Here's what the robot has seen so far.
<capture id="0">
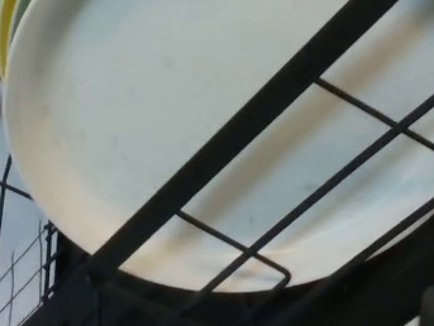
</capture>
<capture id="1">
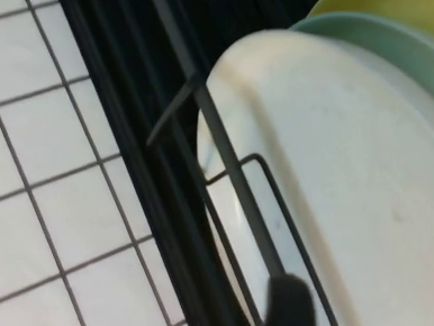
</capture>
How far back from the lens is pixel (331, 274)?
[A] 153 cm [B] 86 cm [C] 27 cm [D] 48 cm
[C] 27 cm
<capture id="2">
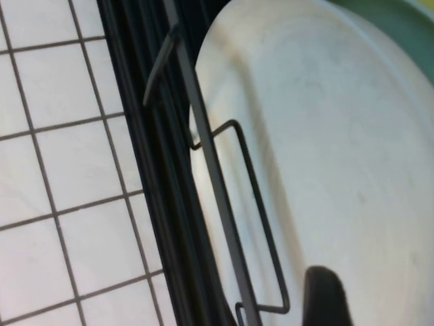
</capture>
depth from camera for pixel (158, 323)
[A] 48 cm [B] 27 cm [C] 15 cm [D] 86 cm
[B] 27 cm
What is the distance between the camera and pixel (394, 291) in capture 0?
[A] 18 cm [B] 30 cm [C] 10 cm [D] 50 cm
[B] 30 cm
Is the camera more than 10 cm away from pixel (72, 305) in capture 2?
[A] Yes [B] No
[A] Yes
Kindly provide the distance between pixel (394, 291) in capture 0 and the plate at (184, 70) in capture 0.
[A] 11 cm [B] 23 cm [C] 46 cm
[A] 11 cm
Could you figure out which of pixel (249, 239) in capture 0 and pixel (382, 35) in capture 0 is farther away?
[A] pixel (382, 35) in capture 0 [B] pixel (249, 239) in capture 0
[B] pixel (249, 239) in capture 0
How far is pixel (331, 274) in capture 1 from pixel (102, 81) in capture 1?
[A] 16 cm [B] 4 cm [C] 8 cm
[A] 16 cm
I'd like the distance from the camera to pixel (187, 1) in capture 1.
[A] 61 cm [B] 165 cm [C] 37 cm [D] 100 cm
[C] 37 cm
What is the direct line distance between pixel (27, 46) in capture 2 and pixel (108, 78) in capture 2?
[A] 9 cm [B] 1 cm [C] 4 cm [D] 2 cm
[C] 4 cm
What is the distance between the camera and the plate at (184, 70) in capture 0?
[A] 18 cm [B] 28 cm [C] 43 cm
[B] 28 cm
